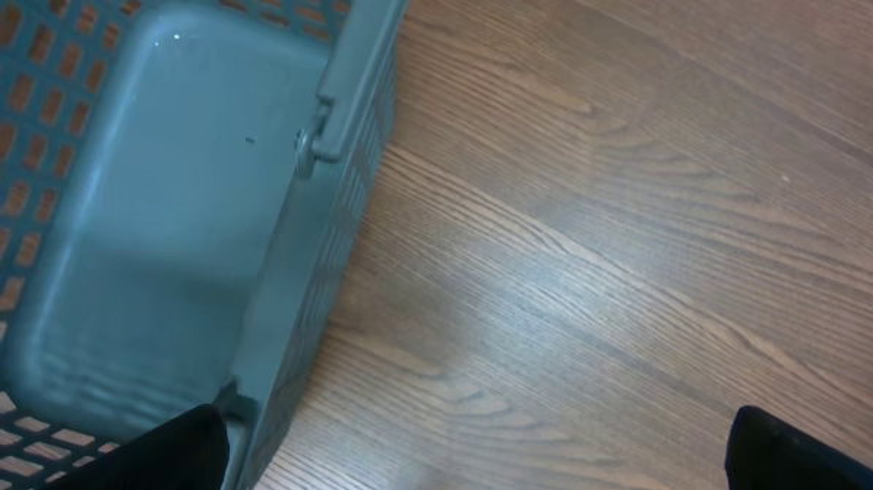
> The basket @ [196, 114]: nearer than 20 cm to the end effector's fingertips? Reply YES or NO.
NO.
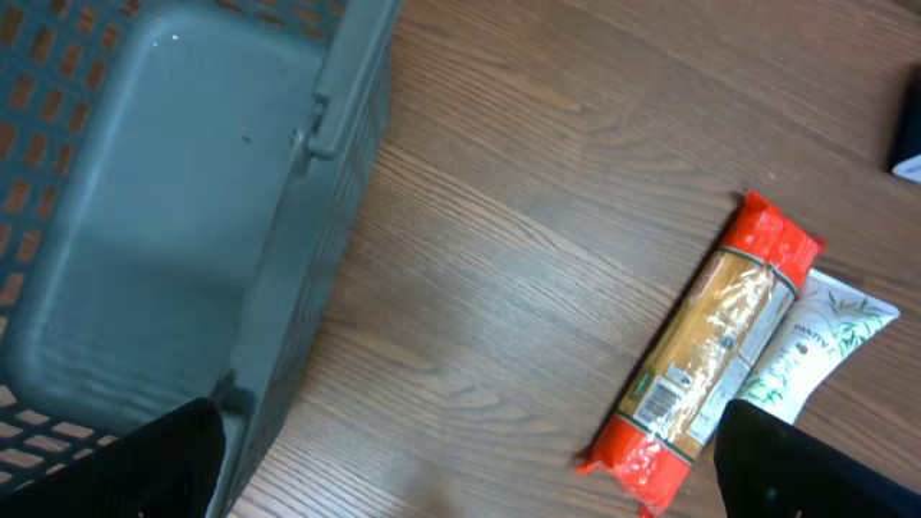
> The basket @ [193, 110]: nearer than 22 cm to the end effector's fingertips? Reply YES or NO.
NO.
